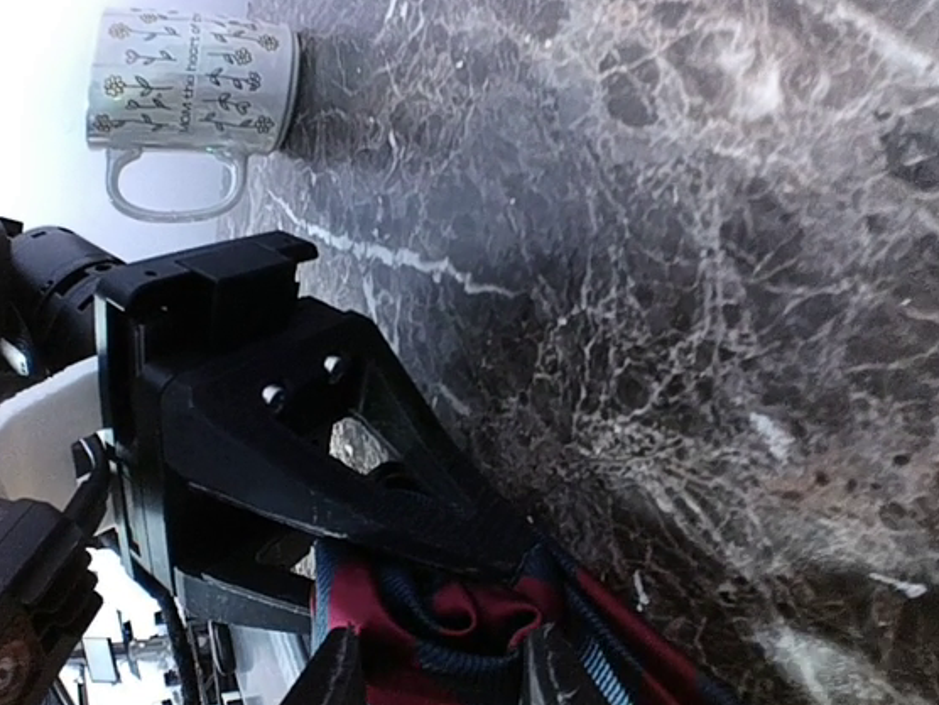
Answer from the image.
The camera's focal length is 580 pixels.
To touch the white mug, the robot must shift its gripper 13.2 centimetres to the left, 10.9 centimetres up and 24.1 centimetres forward.
